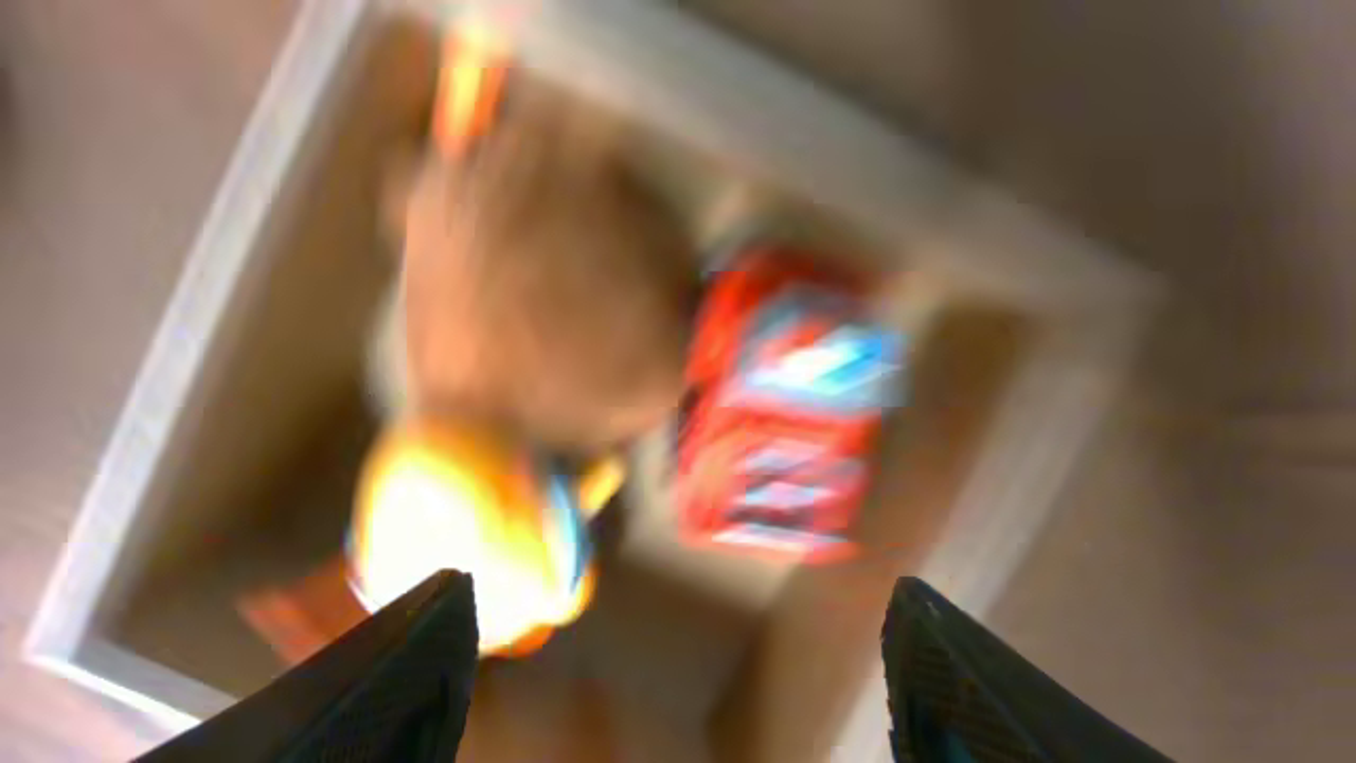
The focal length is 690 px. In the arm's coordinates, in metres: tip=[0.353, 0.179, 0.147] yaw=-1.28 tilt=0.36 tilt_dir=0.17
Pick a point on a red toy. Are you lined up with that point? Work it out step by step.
Red toy: at (784, 424)
Where the gripper would land: (654, 443)
Gap right in the picture ≈ 0.034 m
Gap up in the picture ≈ 0.016 m
Picture right, in the arm's axes = (cos(yaw), sin(yaw)) = (cos(-1.28), sin(-1.28)) = (0.287, -0.958)
Picture up, in the arm's axes = (-sin(yaw), cos(yaw)) = (0.958, 0.287)
Move = gap right * picture right + gap up * picture up = 0.034 * (0.287, -0.958) + 0.016 * (0.958, 0.287) = (0.025, -0.028) m
New position = tip + move = (0.353, 0.179) + (0.025, -0.028) = (0.378, 0.151) m
Distance to move = sqrt(0.025^2 + (-0.028)^2) = 0.038 m
Lined up (within 0.02 m)? 0.038 >= 0.02, so no
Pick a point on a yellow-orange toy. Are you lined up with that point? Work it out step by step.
Yellow-orange toy: at (458, 520)
Where the gripper would land: (654, 443)
Gap right in the picture ≈ -0.054 m
Gap up in the picture ≈ -0.010 m
Picture right, in the arm's axes = (cos(yaw), sin(yaw)) = (cos(-1.28), sin(-1.28)) = (0.287, -0.958)
Picture up, in the arm's axes = (-sin(yaw), cos(yaw)) = (0.958, 0.287)
Move = gap right * picture right + gap up * picture up = -0.054 * (0.287, -0.958) + (-0.010) * (0.958, 0.287) = (-0.025, 0.049) m
New position = tip + move = (0.353, 0.179) + (-0.025, 0.049) = (0.328, 0.228) m
Distance to move = sqrt((-0.025)^2 + 0.049^2) = 0.055 m
Lined up (within 0.02 m)? 0.055 >= 0.02, so no
